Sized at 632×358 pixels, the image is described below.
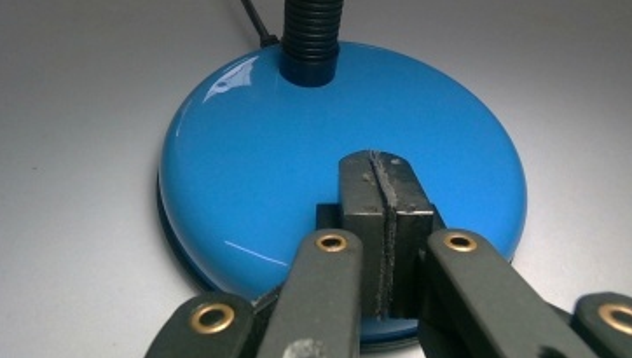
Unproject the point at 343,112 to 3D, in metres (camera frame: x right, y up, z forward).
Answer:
(0.010, 0.025, 0.143)

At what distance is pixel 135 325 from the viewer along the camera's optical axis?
0.114 metres

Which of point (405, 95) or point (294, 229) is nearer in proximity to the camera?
point (294, 229)

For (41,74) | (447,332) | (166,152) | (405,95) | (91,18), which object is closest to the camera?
(447,332)

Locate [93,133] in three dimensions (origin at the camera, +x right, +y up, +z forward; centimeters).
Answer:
(-9.4, 1.9, 16.3)

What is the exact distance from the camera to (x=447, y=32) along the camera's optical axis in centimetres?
24.6

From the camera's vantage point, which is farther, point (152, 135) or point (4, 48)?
point (4, 48)

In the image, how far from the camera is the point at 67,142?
15.9 cm

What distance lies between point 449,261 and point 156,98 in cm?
16.1

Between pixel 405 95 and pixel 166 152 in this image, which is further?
pixel 405 95

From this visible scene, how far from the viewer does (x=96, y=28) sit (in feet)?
0.707

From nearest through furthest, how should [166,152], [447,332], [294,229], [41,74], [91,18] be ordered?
[447,332], [294,229], [166,152], [41,74], [91,18]

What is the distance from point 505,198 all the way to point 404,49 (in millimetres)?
135

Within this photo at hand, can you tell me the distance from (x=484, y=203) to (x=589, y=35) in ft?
0.749

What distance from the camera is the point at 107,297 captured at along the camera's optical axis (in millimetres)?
119

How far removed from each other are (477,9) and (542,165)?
156 millimetres

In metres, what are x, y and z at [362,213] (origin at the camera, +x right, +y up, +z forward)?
(0.009, -0.007, 0.077)

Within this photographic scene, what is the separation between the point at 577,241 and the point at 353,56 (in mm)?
119

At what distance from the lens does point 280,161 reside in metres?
0.126

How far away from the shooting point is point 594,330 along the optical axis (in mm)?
50

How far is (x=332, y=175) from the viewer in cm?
12.3

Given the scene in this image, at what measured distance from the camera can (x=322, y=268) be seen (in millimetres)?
65

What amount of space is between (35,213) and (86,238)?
0.023m
